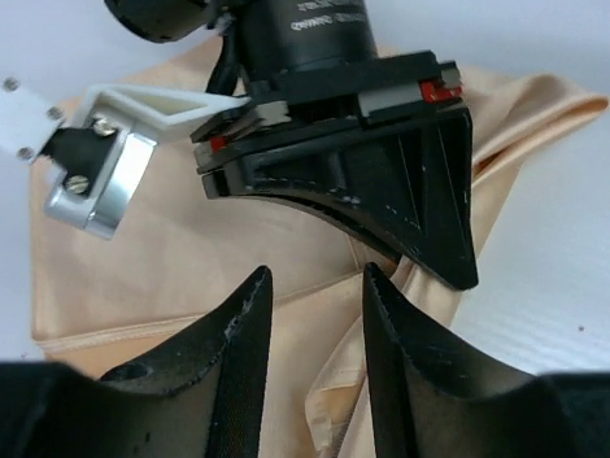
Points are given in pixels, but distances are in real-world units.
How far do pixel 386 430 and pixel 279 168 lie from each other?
103mm

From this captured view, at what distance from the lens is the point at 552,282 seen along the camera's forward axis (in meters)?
0.23

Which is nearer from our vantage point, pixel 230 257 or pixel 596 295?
pixel 596 295

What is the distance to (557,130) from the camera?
0.777ft

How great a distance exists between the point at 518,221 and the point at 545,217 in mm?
13

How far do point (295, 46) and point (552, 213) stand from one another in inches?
6.02

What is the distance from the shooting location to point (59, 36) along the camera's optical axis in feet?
1.24

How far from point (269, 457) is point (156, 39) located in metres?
0.21

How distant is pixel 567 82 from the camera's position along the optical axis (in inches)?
9.34

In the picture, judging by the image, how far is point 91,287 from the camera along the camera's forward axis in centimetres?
29.0

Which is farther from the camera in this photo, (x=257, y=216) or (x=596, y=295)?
(x=257, y=216)

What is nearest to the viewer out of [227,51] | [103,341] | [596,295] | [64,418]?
[64,418]

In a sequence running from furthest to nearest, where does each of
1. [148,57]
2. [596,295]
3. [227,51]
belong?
[148,57] > [596,295] > [227,51]

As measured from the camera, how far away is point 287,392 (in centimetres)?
24.4

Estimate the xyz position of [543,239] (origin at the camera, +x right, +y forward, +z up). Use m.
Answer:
(0.115, 0.242, -0.005)

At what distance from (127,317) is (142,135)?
143 millimetres

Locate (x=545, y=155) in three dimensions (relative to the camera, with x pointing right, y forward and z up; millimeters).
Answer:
(124, 256, 38)

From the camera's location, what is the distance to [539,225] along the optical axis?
0.802ft

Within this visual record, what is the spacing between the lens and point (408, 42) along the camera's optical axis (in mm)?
302

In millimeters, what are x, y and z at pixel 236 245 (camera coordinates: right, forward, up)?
(-37, 280, -9)

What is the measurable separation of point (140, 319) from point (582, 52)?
28.1cm

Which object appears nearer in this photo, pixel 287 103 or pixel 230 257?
pixel 287 103

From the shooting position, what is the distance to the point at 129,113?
164mm
